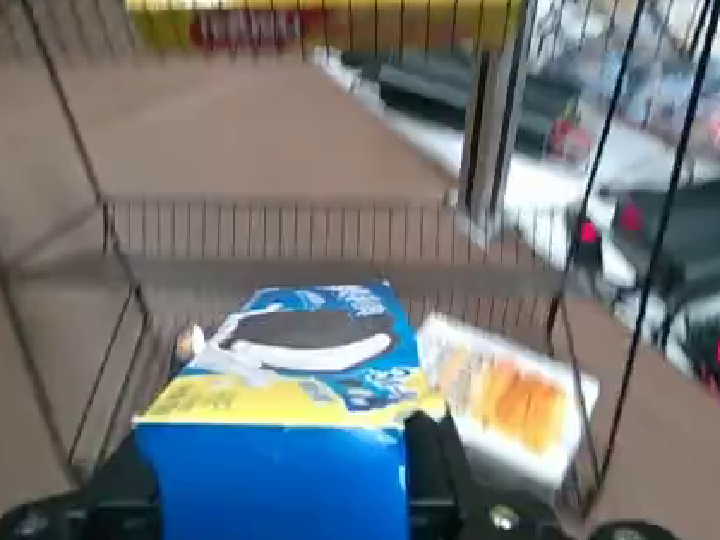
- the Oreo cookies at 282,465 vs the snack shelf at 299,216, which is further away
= snack shelf
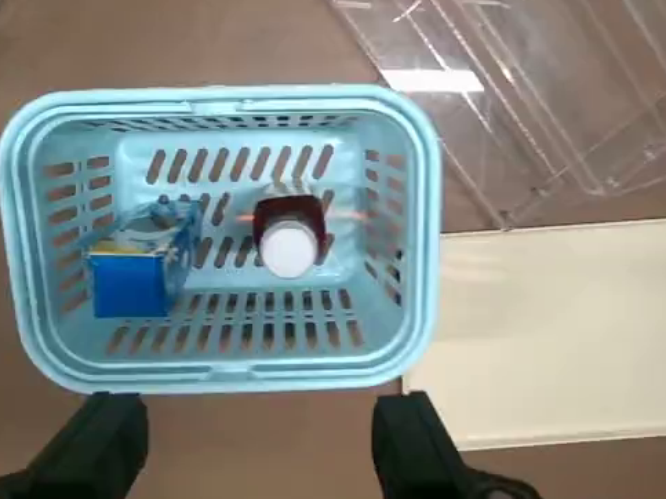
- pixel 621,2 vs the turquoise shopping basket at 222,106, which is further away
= pixel 621,2
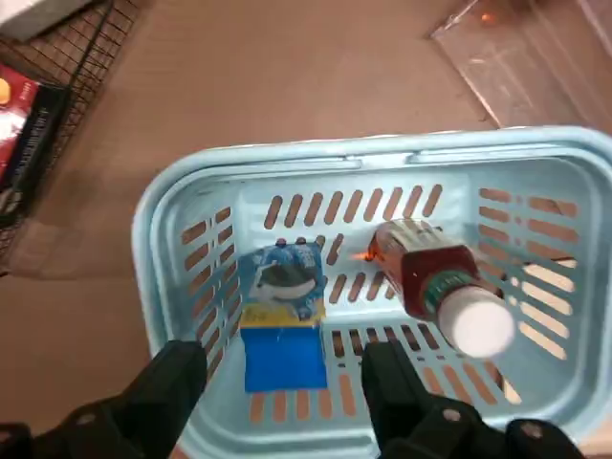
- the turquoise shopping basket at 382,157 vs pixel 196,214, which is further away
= pixel 196,214
